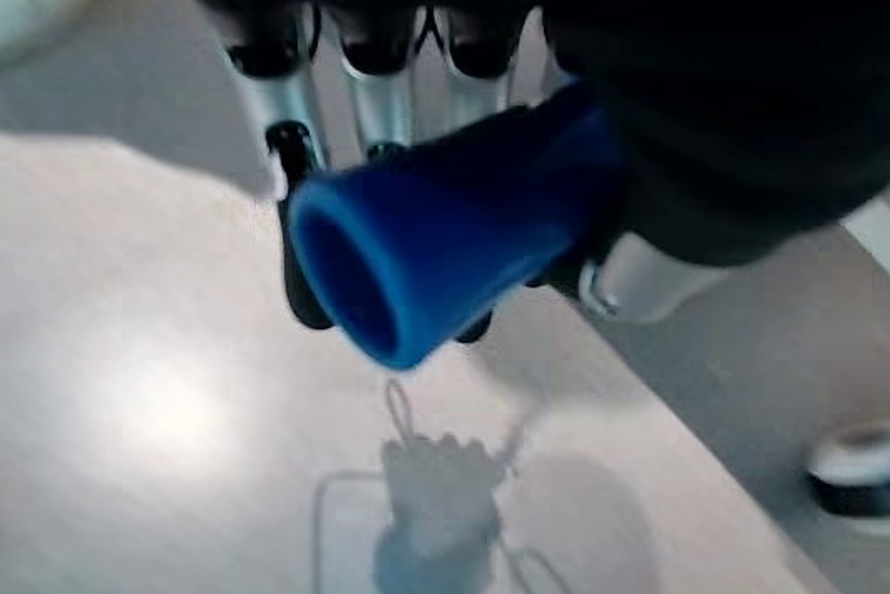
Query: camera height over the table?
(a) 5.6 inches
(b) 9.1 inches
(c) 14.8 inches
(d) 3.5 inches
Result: c
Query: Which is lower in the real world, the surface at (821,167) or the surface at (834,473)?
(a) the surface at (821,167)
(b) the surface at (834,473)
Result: b
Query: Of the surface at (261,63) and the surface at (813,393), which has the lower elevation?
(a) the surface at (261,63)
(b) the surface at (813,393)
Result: b
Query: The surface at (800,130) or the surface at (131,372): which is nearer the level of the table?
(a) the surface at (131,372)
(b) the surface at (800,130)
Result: a
